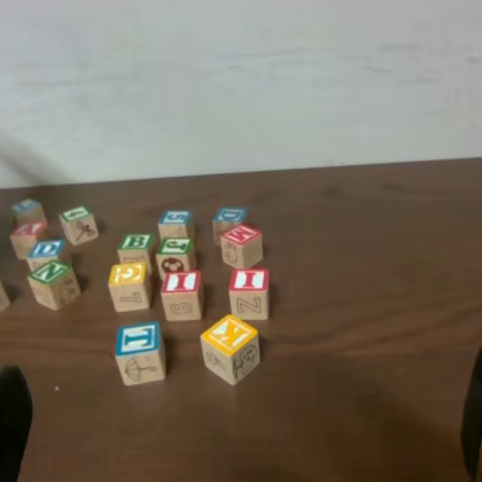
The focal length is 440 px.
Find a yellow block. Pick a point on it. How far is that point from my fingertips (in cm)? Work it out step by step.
Where the fingertips would meet: at (238, 398), depth ≈ 9.5 cm
Yellow block: at (230, 340), depth ≈ 29.9 cm
Ahead = object depth - fingertip depth = 29.9 - 9.5 = 20.4 cm
Right of the fingertips ≈ -0.6 cm
Down from the fingertips ≈ 3.5 cm
Distance = √(ahead² + right² + down²) = √(20.4² + (-0.6)² + 3.5²) = 20.7 cm
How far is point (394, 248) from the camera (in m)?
0.43
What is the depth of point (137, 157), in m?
0.62
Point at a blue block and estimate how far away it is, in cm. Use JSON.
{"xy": [138, 344], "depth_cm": 30.2}
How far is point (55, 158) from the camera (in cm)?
61.9
